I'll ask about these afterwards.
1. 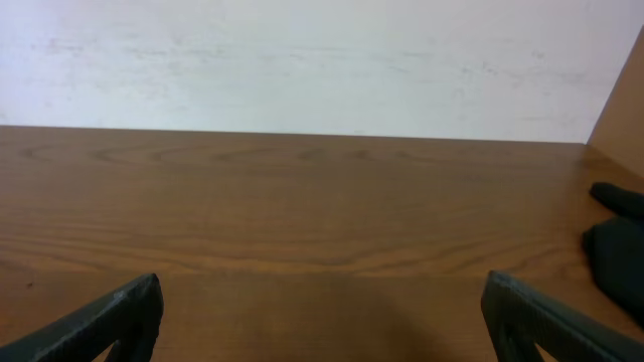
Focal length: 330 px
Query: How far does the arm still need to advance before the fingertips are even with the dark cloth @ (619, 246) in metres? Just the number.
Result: 0.214
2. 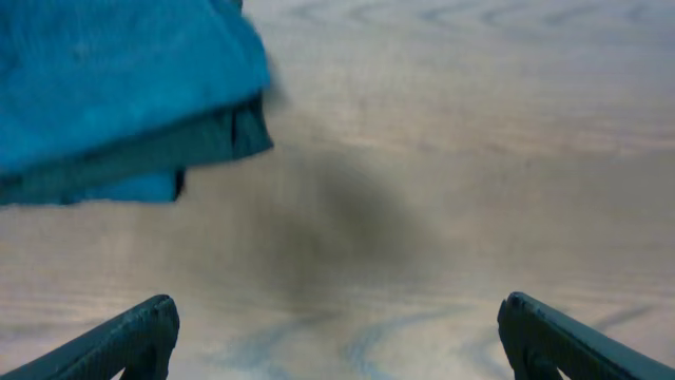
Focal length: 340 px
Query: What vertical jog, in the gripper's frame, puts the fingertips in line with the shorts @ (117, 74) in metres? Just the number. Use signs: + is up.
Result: +0.031
